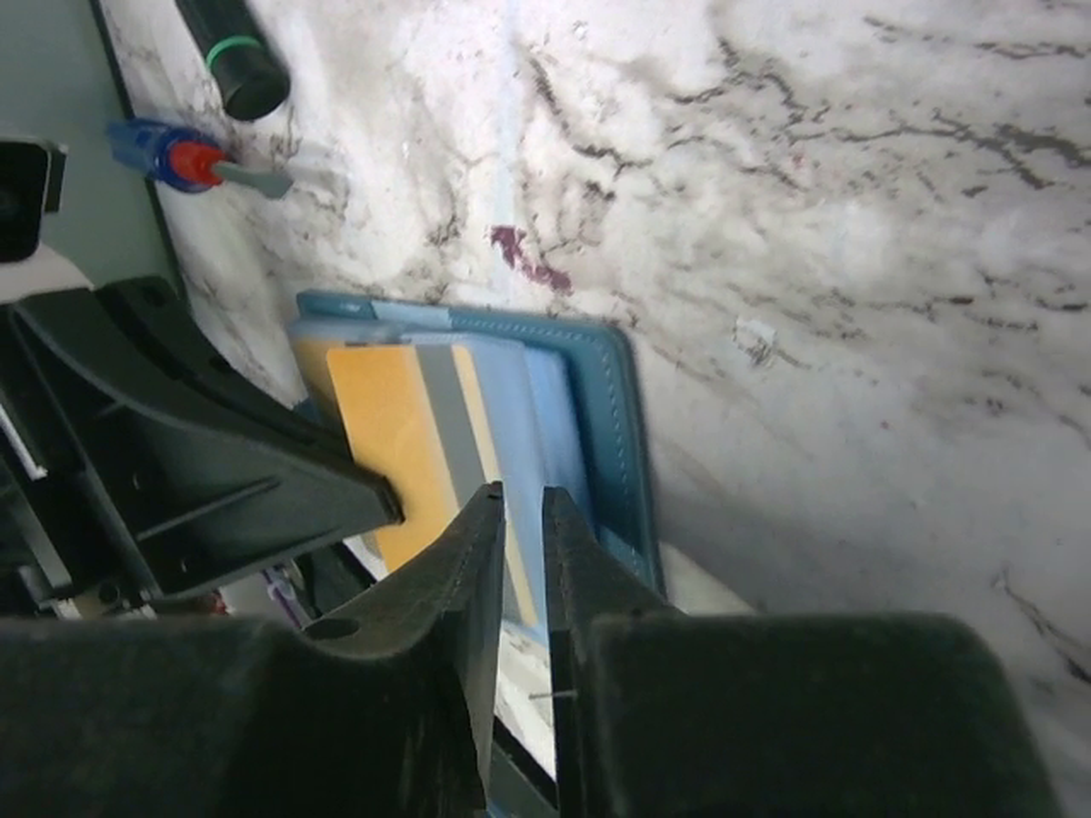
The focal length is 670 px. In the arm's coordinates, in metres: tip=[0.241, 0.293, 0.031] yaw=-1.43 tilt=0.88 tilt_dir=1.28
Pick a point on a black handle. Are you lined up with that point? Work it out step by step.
Black handle: pixel (251, 80)
Going straight down, the gripper lands at: (557, 482)
Offset right in the picture: about -0.113 m
Offset up in the picture: about 0.081 m
Picture right, in the arm's axes = (cos(yaw), sin(yaw)) = (cos(-1.43), sin(-1.43)) = (0.140, -0.990)
Picture up, in the arm's axes = (-sin(yaw), cos(yaw)) = (0.990, 0.140)
Move = offset right * picture right + offset up * picture up = -0.113 * (0.140, -0.990) + 0.081 * (0.990, 0.140) = (0.064, 0.123) m
Target = tip + move = (0.241, 0.293) + (0.064, 0.123) = (0.305, 0.416) m
Distance to move = sqrt(0.064^2 + 0.123^2) = 0.139 m
Lined up (within 0.02 m)? 0.139 >= 0.02, so no
